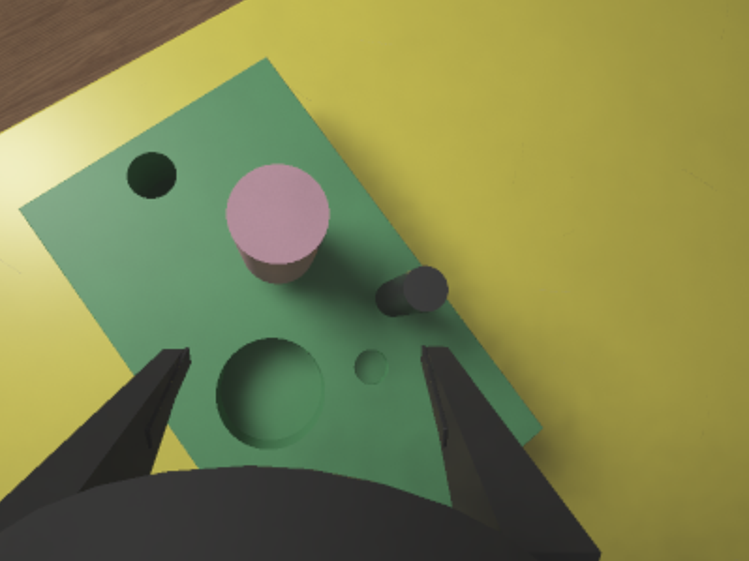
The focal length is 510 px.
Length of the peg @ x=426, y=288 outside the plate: 5.2 cm
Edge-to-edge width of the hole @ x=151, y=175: 2.1 cm
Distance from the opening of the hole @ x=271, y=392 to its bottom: 1.9 cm
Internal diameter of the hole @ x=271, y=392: 4.5 cm
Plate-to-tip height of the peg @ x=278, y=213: 6.4 cm
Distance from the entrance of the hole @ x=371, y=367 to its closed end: 0.5 cm
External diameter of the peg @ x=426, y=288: 1.6 cm
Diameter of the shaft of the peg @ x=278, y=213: 3.2 cm
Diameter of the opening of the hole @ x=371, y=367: 1.5 cm
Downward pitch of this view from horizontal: 78 deg
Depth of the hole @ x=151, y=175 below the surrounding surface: 4.0 cm
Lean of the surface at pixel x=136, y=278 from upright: 90 deg
